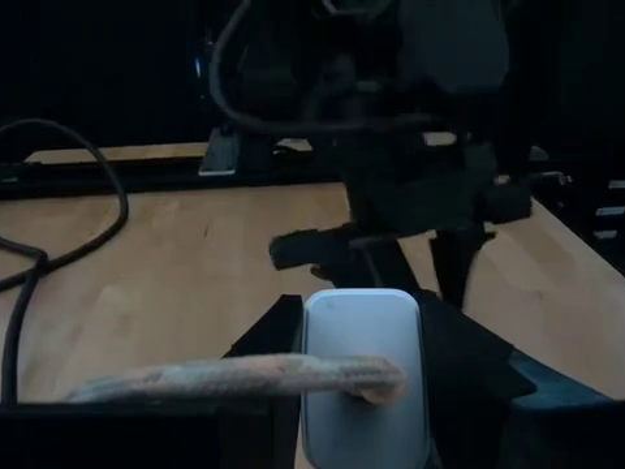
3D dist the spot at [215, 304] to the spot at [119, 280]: 0.11 meters
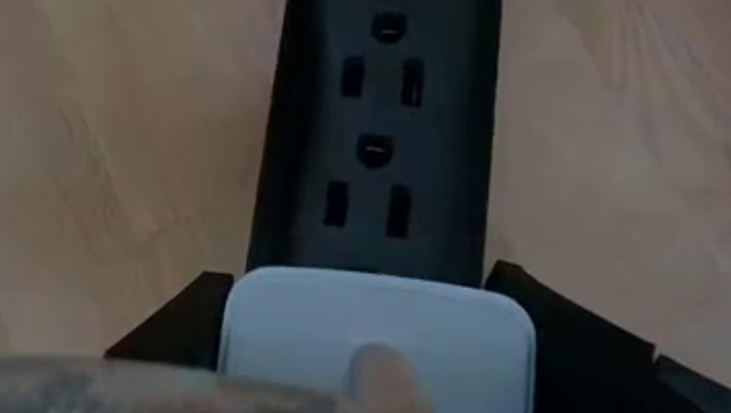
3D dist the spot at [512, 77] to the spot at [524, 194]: 0.03 meters
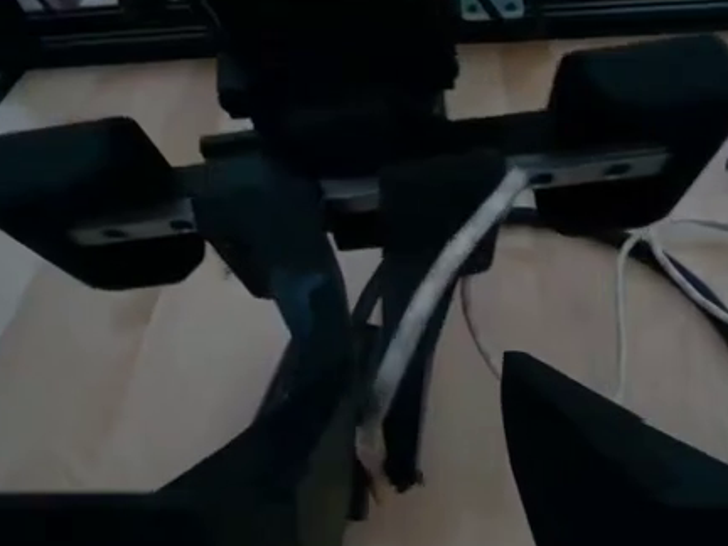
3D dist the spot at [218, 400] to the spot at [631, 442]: 0.23 meters
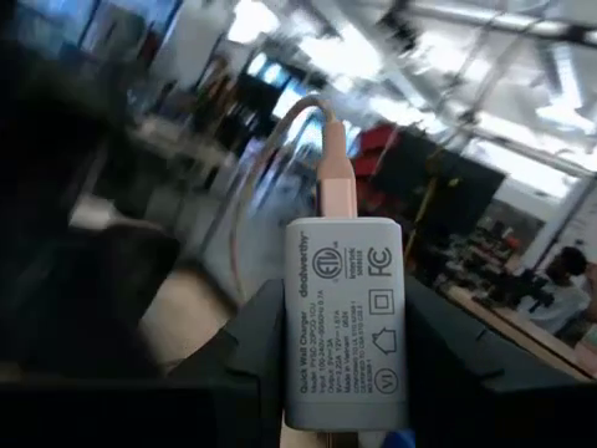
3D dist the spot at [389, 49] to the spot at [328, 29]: 0.61 meters
